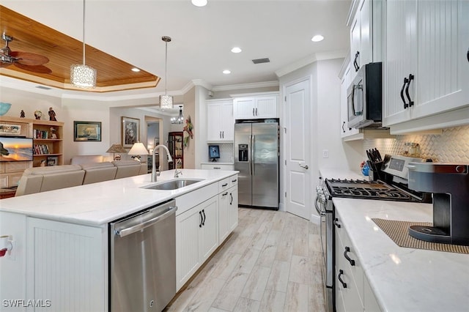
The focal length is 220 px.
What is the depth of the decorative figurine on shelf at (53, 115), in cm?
557.4
